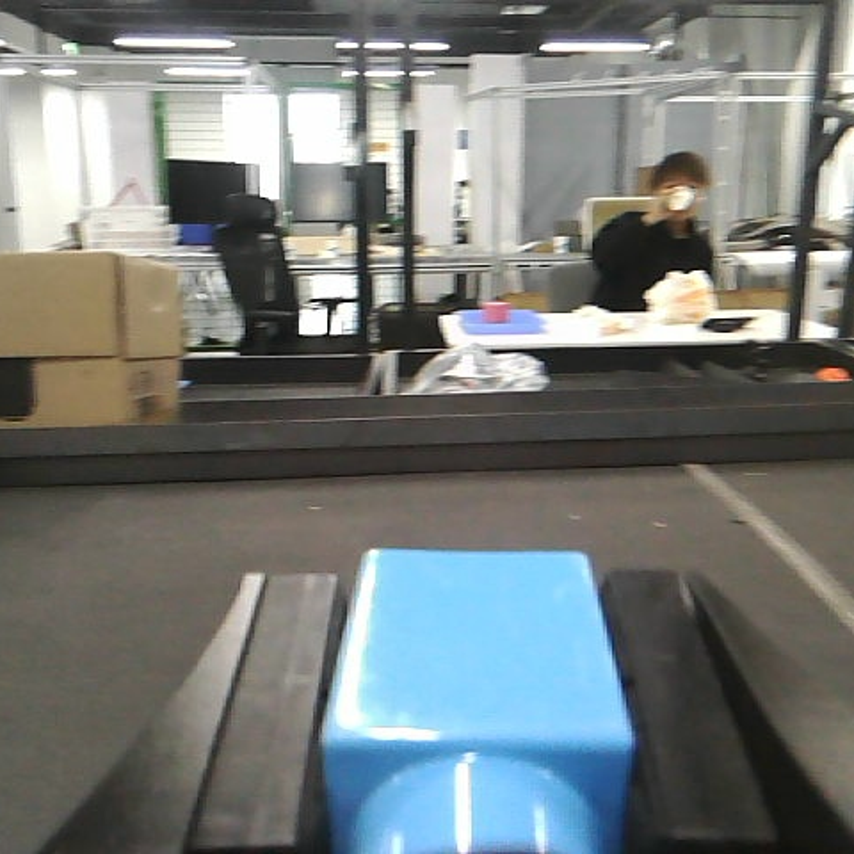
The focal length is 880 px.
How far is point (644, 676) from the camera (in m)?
0.089
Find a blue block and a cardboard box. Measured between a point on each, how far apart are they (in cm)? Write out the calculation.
Blue block: at (477, 733), depth ≈ 7.9 cm
Cardboard box: at (34, 338), depth ≈ 107.3 cm
Difference in the image plane ≈ 53.2 cm
Depth difference = 107.3 − 7.9 = 99.4 cm
Distance = √(difference in the image plane² + depth difference²) = √(53.2² + 99.4²) = 112.7 cm
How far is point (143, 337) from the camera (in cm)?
114.9
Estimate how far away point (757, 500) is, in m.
1.011
